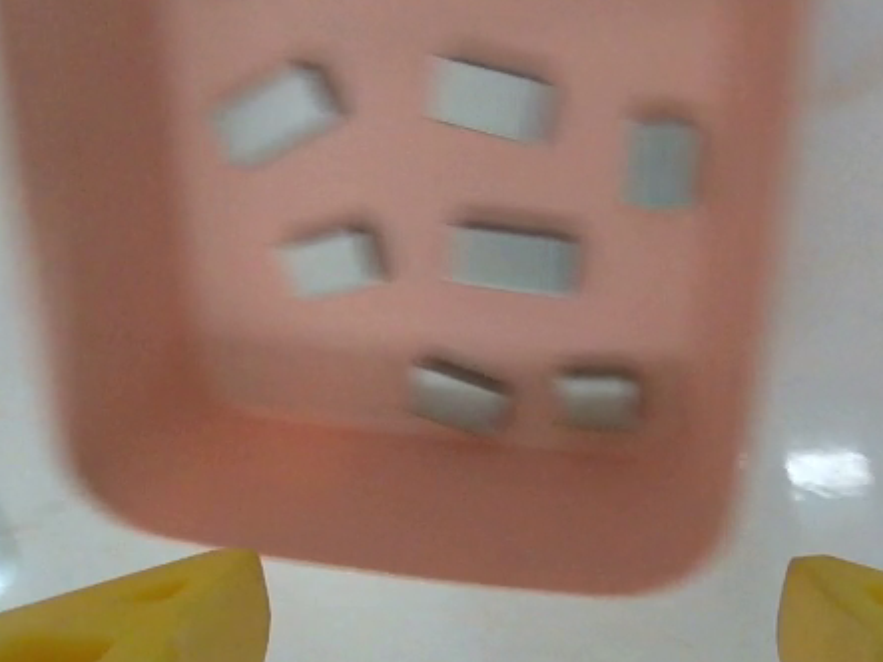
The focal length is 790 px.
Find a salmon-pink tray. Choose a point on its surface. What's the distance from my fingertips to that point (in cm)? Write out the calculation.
Where the fingertips would meet: at (523, 589), depth ~ 9.4 cm
Salmon-pink tray: at (417, 519), depth ~ 17.1 cm
Forward = object depth - fingertip depth = 17.1 - 9.4 = 7.7 cm
Right of the fingertips ~ -2.2 cm
Down from the fingertips ~ 1.2 cm
Straight-line distance = sqrt(forward**2 + right**2 + down**2) = sqrt(7.7**2 + (-2.2)**2 + 1.2**2) = 8.1 cm
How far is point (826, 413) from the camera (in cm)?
17.2
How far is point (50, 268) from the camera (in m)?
0.15
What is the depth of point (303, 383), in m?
0.19
